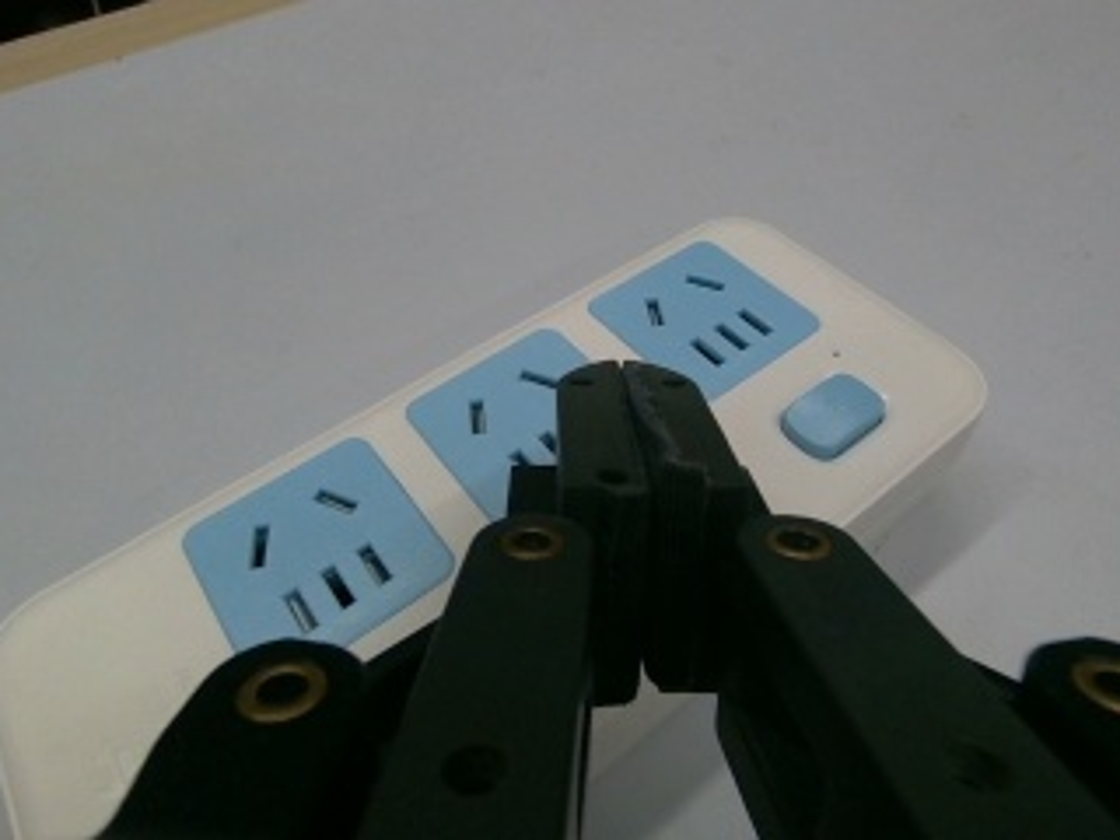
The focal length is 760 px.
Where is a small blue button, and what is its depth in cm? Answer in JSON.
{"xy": [834, 414], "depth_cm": 13.1}
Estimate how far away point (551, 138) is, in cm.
24.1
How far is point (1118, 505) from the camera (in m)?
0.153
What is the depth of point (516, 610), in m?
0.066
